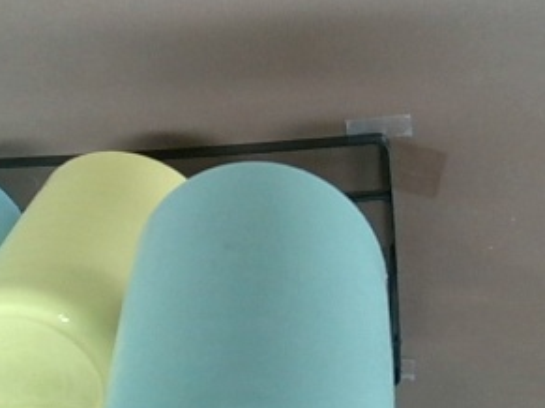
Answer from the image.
**Question:** The spot at (145,382) — depth?
**Answer:** 13.5cm

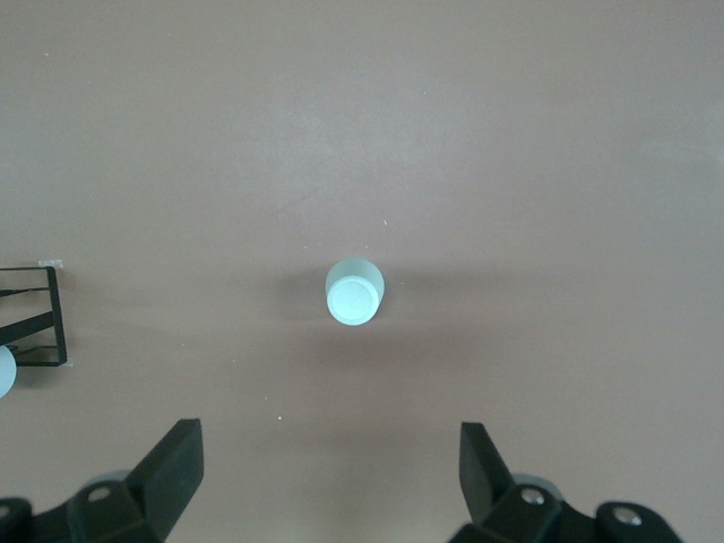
**Question:** The spot at (689,300) — depth?
**Answer:** 56.4cm

